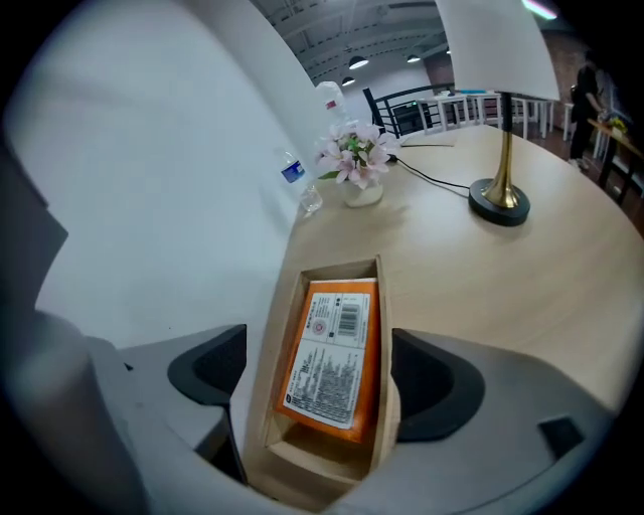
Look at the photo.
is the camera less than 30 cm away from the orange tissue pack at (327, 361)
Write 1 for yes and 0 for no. 1
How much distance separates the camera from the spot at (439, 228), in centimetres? 22.9
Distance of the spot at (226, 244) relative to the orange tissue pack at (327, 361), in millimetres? 257
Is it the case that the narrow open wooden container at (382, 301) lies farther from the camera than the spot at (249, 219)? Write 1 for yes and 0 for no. 0
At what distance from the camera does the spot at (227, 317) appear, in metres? 0.222
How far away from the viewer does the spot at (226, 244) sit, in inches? 10.2
